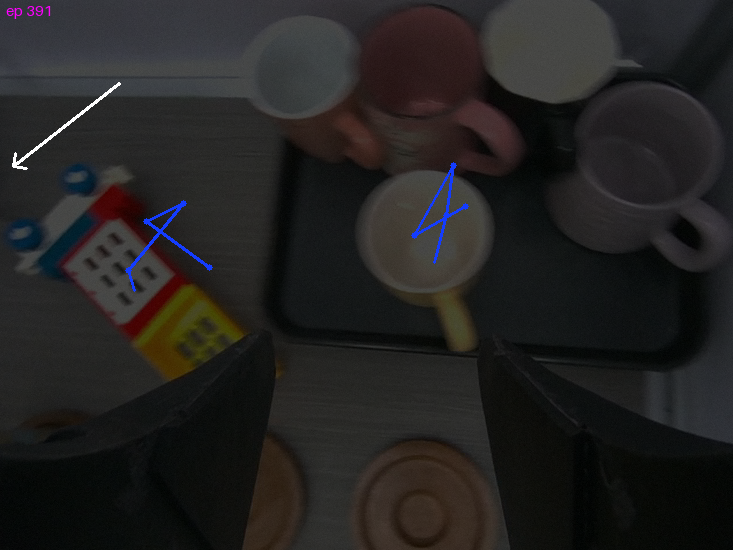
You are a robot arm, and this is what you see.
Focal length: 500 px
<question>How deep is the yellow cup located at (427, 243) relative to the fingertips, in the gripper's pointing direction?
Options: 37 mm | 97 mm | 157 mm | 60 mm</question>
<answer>157 mm</answer>
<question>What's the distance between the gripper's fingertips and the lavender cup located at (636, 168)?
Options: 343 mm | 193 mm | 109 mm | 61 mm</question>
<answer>343 mm</answer>
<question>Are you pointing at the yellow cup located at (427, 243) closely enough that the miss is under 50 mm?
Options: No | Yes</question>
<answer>No</answer>
